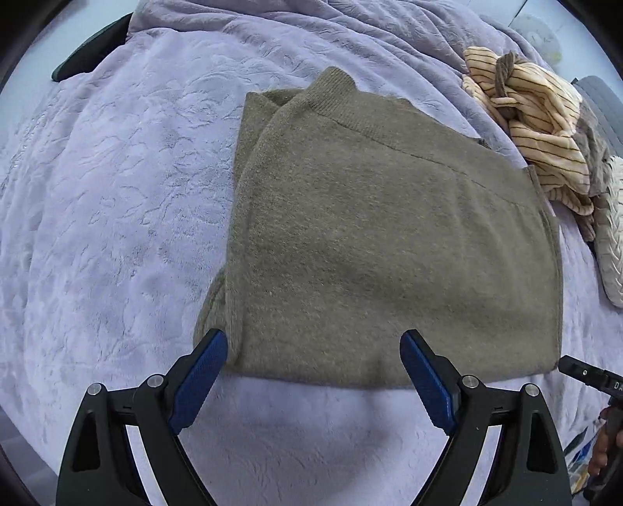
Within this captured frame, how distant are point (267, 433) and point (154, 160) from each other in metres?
0.236

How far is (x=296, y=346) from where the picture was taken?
0.457 feet

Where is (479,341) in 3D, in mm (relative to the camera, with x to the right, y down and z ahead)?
(141, 67, 160)

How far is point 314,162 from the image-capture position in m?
0.169

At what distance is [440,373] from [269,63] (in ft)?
1.109

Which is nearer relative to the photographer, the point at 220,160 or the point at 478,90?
the point at 220,160

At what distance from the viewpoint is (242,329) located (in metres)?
0.137

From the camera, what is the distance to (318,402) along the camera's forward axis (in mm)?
138

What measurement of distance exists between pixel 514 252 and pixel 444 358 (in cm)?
19.1

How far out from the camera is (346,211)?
16.2 cm

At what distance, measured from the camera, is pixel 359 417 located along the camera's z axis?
0.138 m

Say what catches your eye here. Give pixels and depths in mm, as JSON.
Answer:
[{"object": "folded sweater", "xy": [389, 234], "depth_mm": 164}]

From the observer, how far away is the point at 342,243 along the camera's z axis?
0.155 m

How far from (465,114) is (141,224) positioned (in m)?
0.424

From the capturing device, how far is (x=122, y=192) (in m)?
0.155

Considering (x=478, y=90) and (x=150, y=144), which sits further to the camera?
(x=478, y=90)

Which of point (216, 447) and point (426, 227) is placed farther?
point (426, 227)

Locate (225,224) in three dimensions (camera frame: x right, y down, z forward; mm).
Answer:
(-65, -29, 168)
